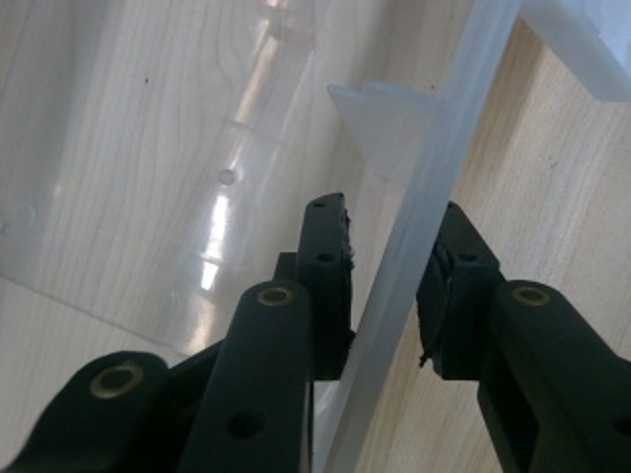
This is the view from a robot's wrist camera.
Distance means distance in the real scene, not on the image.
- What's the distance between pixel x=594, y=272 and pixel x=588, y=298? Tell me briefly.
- About 0.9 centimeters, straight-line.
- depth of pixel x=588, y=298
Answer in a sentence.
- Pixel x=588, y=298 sits about 14.4 centimeters away.
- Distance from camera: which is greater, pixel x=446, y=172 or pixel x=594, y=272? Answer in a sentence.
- Pixel x=594, y=272 is further.
